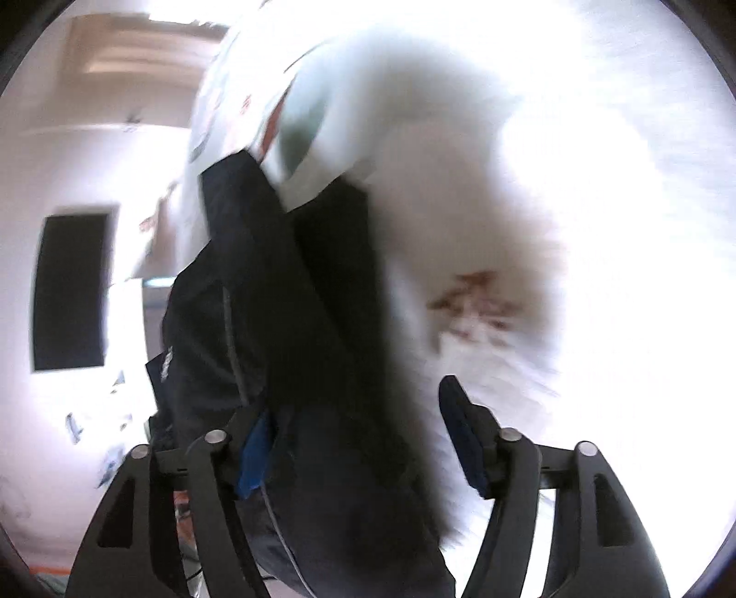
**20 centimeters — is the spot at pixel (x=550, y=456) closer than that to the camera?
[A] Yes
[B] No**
A

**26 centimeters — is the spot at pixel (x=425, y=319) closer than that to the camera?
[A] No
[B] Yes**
B

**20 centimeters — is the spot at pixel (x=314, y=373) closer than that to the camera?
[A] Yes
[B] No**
A

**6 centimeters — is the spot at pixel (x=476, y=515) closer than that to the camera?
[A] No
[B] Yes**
A

